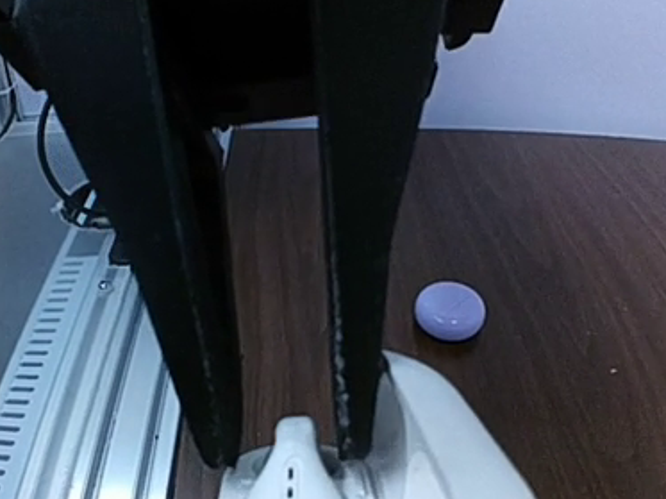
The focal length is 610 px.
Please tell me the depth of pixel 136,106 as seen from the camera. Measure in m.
Maybe 0.076m.
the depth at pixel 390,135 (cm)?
About 7.9cm from the camera.
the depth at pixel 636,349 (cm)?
It's roughly 40.2cm from the lens.
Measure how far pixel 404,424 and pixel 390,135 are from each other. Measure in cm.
~3.8cm
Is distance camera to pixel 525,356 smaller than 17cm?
no
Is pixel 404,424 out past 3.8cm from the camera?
yes
